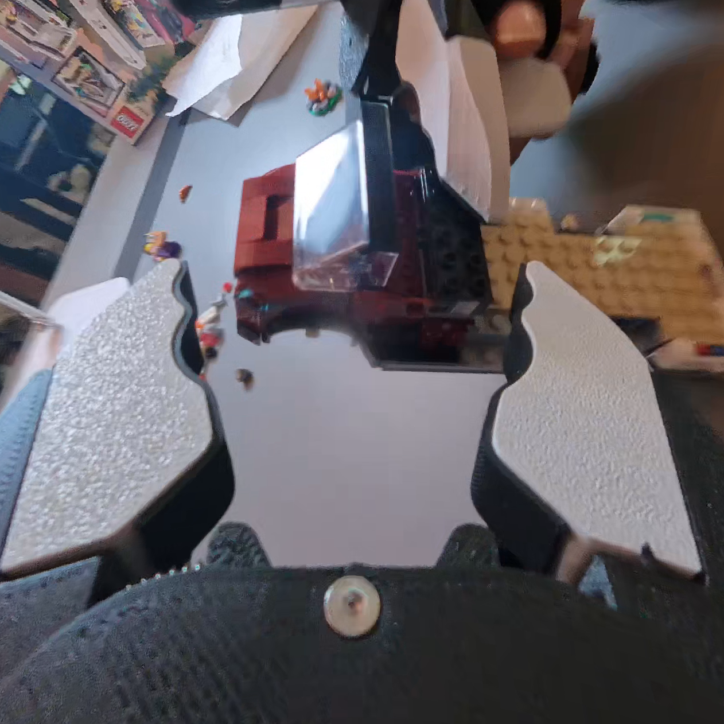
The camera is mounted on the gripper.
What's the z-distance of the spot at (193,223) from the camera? 0.423 m
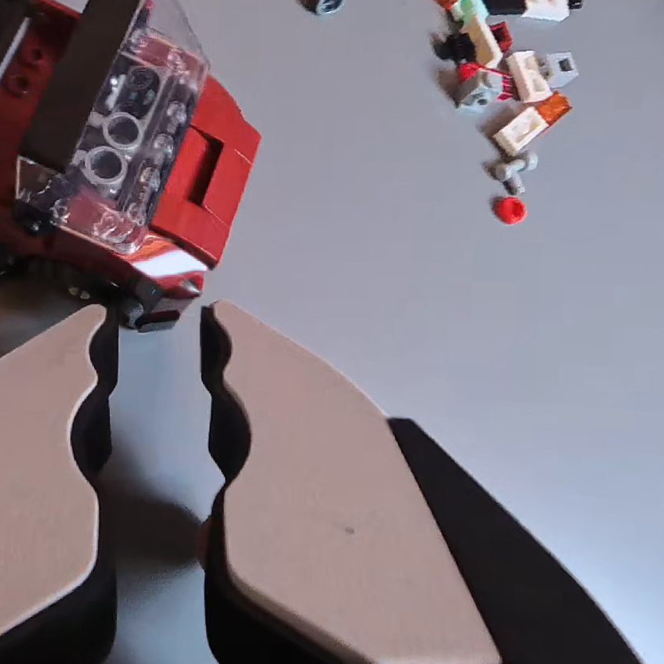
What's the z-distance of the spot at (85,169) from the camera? 0.107 m
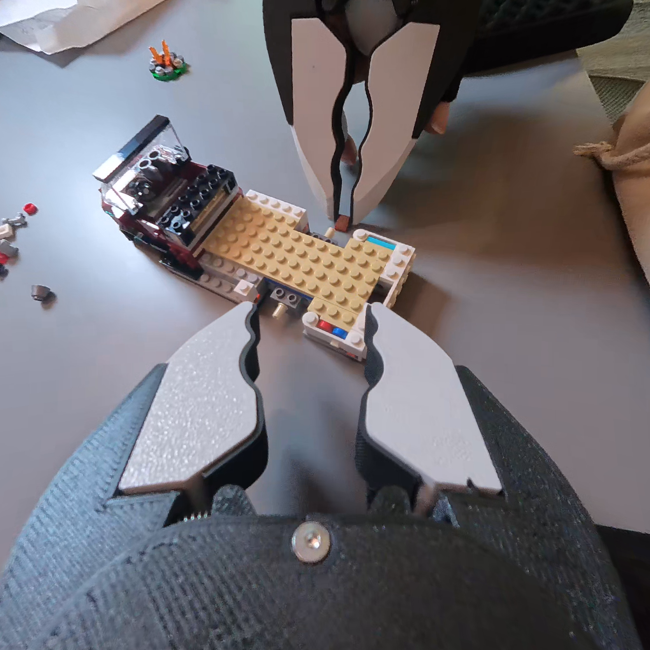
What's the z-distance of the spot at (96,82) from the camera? 0.288 m
